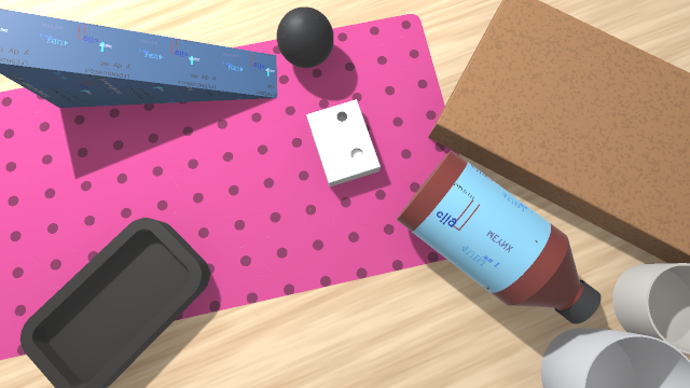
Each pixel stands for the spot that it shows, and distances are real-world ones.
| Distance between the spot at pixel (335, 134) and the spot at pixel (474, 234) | 14 cm |
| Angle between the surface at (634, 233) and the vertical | 1° |
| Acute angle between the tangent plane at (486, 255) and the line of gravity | 52° |
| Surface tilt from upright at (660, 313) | 90° |
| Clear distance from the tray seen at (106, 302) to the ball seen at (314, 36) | 17 cm |
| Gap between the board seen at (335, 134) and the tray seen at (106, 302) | 12 cm |
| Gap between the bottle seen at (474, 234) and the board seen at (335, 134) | 4 cm |
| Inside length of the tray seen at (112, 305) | 12 cm |
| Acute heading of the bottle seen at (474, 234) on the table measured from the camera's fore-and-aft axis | 55° |
